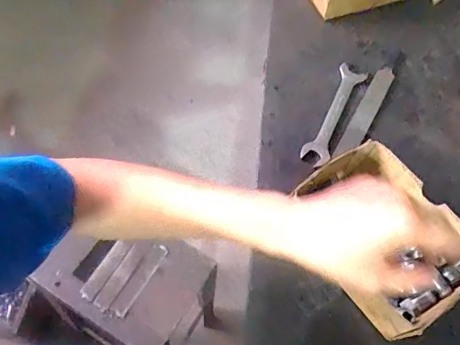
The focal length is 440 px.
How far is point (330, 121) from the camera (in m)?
0.561
